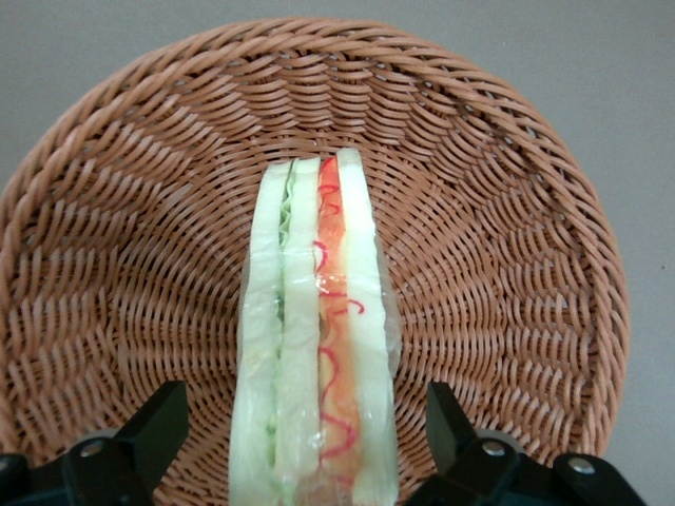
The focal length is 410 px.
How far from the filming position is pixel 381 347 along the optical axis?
130 millimetres

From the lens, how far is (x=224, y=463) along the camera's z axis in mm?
229

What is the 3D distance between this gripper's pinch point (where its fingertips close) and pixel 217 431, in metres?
0.10

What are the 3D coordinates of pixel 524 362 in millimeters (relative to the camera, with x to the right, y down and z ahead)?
(101, 57, 223)

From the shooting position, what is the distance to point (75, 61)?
0.703 feet

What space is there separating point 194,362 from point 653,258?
27.8 centimetres

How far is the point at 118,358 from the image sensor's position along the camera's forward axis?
0.22m

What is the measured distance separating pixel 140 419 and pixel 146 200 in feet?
0.41

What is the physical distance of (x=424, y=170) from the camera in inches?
8.62

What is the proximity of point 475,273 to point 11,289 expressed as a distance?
0.22m

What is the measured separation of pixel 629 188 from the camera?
0.24m

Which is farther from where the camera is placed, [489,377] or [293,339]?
[489,377]

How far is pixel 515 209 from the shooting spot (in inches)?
8.04

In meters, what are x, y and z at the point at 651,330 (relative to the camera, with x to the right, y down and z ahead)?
(0.194, 0.045, 0.254)

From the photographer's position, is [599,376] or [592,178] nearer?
[599,376]

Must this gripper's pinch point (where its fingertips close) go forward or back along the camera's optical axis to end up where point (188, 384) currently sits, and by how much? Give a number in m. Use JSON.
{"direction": "forward", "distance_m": 0.062}

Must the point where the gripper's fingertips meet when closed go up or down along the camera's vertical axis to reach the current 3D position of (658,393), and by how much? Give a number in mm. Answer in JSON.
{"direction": "down", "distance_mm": 34}

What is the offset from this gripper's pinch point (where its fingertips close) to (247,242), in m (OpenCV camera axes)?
(-0.038, -0.061, 0.056)

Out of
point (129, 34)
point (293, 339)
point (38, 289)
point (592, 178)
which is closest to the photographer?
point (293, 339)

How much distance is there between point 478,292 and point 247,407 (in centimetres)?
15.1

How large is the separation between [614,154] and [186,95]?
0.24 m

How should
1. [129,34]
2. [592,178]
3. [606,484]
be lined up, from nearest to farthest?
[606,484]
[129,34]
[592,178]

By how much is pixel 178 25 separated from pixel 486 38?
16.8cm

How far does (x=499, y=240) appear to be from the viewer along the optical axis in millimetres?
219

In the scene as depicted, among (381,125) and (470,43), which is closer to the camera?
(381,125)

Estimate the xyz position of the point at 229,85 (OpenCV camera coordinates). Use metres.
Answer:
(-0.049, -0.077, 0.181)

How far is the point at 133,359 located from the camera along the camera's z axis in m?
0.22
